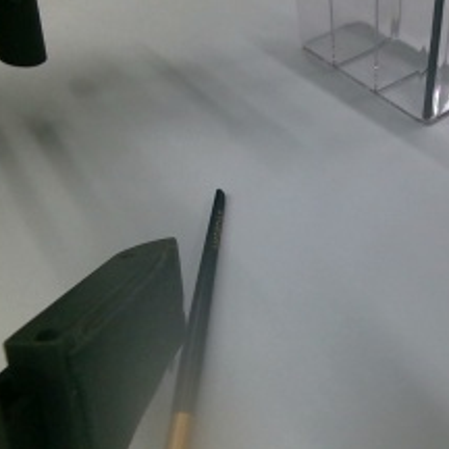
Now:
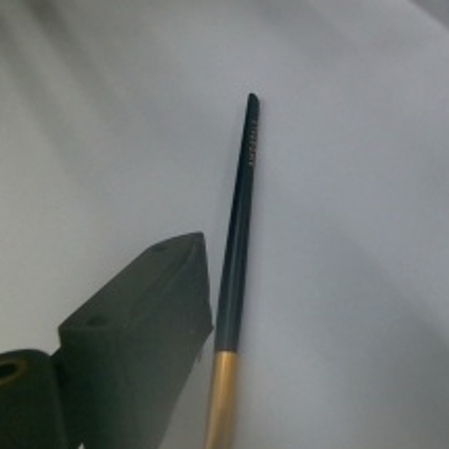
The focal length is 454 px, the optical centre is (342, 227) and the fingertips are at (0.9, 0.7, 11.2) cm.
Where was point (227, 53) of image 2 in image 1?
[199, 158]
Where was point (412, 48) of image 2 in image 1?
[359, 147]
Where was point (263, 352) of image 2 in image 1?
[224, 412]
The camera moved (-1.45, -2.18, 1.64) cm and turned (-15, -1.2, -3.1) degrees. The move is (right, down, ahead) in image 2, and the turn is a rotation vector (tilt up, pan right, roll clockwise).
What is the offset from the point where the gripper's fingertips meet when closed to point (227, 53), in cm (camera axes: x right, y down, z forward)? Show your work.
In image 1: (199, 158)
Lens distortion: small
With the camera's turn undone = (199, 158) rotated by (15, 1.2, 3.1) degrees = (206, 21)
Parallax in y = 21 - 53 = -32 px
Pixels from centre = 21 - 227 = -206 px
Depth = (focal length * move down - pixels from centre * move ahead) / parallax = (454 * (-2.18) - (-206) * 1.64) / (-32) = (-989.72 - (-337.84)) / (-32) = -651.88 / (-32) = 20.4 cm
Right of the camera = (x - centre x) * depth / focal length = (227 - 342) * 20.4 / 454 = -5.2 cm
Down from the camera = (y - centre y) * depth / focal length = (53 - 227) * 20.4 / 454 = -7.8 cm
Offset = (right, down, depth) - fingertips = (-5.2, -7.8, 20.4) - (0.9, 0.7, 11.2) = (-6.1, -8.5, 9.2) cm
Between the fingers? no
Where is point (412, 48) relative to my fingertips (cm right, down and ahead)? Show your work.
In image 1: (359, 147)
Lens distortion: small
With the camera's turn undone = (359, 147) rotated by (15, 1.2, 3.1) degrees = (379, 17)
Parallax in x = 379 - 412 = -33 px
Pixels from centre = 379 - 342 = 37 px
Depth = (focal length * move right - pixels from centre * move ahead) / parallax = (454 * (-1.45) - 37 * 1.64) / (-33) = (-658.3 - 60.68) / (-33) = -718.98 / (-33) = 21.8 cm
Right of the camera = (x - centre x) * depth / focal length = (412 - 342) * 21.8 / 454 = 3.4 cm
Down from the camera = (y - centre y) * depth / focal length = (48 - 227) * 21.8 / 454 = -8.6 cm
Offset = (right, down, depth) - fingertips = (3.4, -8.6, 21.8) - (0.9, 0.7, 11.2) = (2.5, -9.3, 10.6) cm
Between the fingers? no
